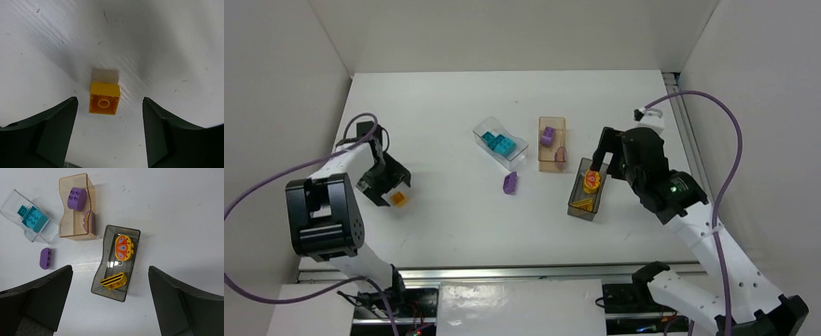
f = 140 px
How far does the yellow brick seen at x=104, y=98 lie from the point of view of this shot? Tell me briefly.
14.8 centimetres or so.
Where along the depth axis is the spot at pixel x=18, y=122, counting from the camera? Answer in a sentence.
Its depth is about 8.1 centimetres.
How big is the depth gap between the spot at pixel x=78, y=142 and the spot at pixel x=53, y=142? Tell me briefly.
14.3 centimetres farther.
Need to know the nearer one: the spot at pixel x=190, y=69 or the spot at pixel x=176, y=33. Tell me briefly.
Going with the spot at pixel x=176, y=33.
